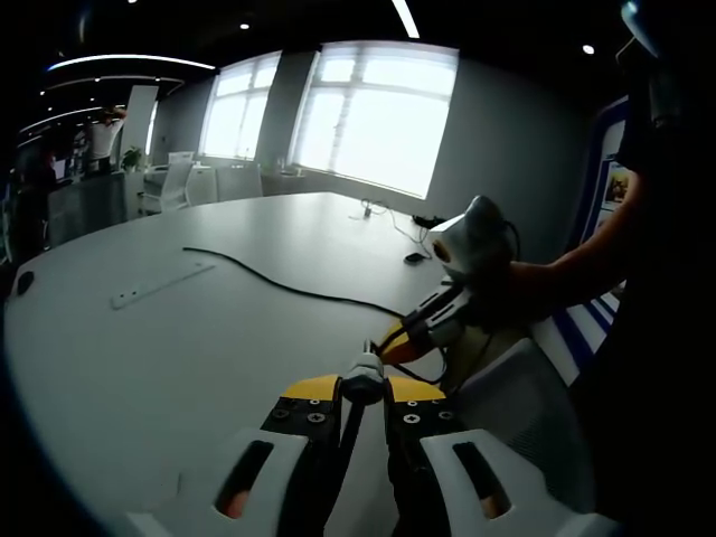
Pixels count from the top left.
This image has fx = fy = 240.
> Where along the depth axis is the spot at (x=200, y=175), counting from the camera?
Approx. 2.61m.
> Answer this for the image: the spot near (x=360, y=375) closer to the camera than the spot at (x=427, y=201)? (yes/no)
Yes.
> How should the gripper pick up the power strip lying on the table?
Grip across its narrow width
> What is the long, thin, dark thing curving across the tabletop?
A black cable
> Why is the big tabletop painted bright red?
The tabletop isn't red; it is a whitish grey.
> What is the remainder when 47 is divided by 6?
The remainder is 5, because 6 times 7 is 42 and 47 minus 42 is 5.
